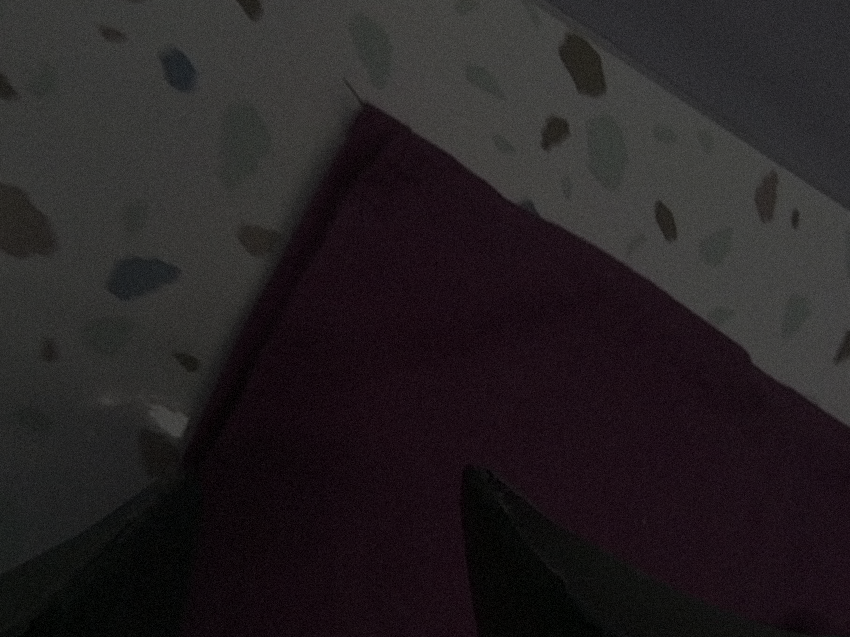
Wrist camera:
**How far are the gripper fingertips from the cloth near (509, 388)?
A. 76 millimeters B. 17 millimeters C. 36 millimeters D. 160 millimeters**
A

